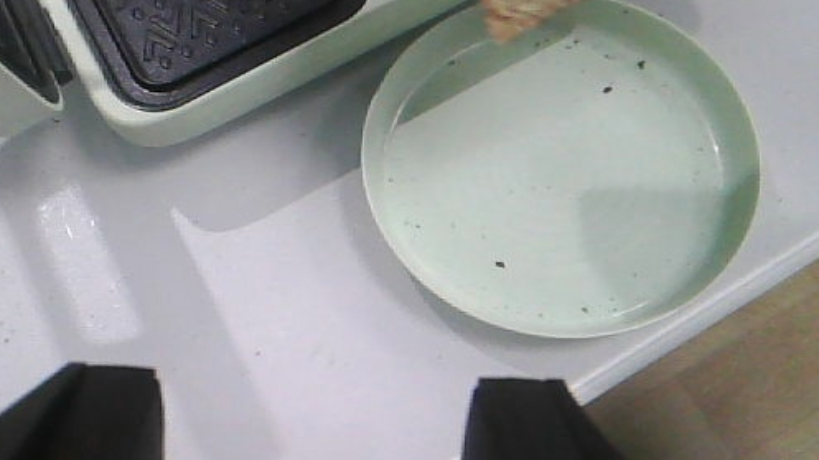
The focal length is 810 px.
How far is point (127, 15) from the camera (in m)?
0.399
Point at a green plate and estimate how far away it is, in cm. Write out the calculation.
Position in the image: (561, 175)
Opposite edges: (367, 183), (757, 156)
Size in the image = √((757 - 367)² + (183 - 156)²) = 391 px
Real size ≈ 18.1 cm
Depth = focal length · real size / size in the image = 810 · 18.1 / 391 = 37.5 cm
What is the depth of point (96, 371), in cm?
11.1
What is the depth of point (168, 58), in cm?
38.6
